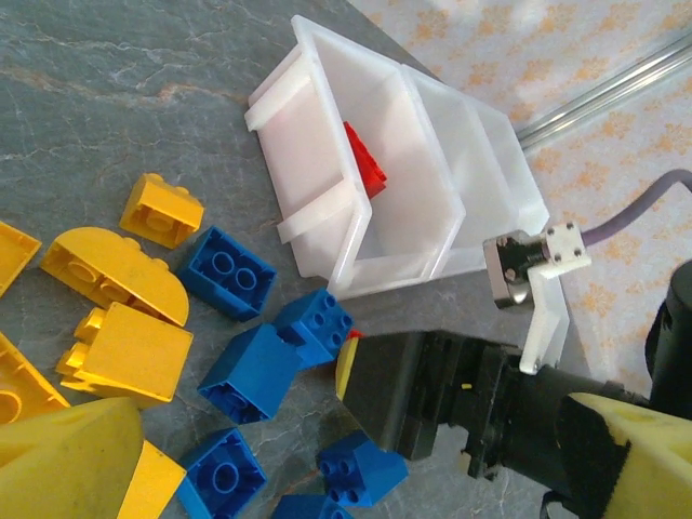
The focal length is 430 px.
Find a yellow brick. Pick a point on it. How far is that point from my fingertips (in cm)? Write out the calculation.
Where the fingertips would meet: pixel (346, 417), depth ~ 9.4 cm
Yellow brick: pixel (162, 213), depth ~ 21.1 cm
Forward = object depth - fingertip depth = 21.1 - 9.4 = 11.7 cm
Right of the fingertips ~ -9.0 cm
Down from the fingertips ~ -5.8 cm
Total distance = sqrt(forward**2 + right**2 + down**2) = sqrt(11.7**2 + (-9.0)**2 + (-5.8)**2) = 15.9 cm
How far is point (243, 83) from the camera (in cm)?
33.3
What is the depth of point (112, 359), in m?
0.17
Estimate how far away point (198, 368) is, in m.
0.23
